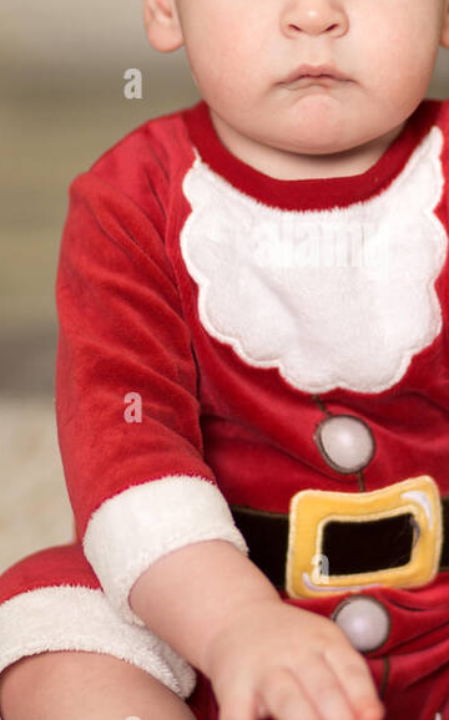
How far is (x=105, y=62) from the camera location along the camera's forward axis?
3773mm

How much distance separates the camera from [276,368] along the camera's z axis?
884 mm

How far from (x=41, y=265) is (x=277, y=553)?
1.31 m

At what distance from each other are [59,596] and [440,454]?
205mm

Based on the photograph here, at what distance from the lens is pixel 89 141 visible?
111 inches

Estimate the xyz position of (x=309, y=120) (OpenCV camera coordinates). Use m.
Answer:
(0.04, -0.11, 0.83)

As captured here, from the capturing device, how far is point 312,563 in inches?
34.7

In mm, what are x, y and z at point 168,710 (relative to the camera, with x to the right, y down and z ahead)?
(-25, 161, 817)

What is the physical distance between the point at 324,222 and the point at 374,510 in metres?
0.15

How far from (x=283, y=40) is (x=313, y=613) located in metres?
0.27

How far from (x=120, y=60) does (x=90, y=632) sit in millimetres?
3043

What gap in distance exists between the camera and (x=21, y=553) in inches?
49.0

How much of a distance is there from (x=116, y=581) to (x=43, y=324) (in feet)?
3.64

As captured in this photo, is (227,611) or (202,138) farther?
(202,138)

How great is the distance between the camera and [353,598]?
0.87 m

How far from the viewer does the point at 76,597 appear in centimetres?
88

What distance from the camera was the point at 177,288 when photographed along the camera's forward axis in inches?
35.0

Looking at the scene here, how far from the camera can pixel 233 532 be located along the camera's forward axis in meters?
0.82

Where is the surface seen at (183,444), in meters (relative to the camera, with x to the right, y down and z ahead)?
(-0.02, 0.04, 0.85)
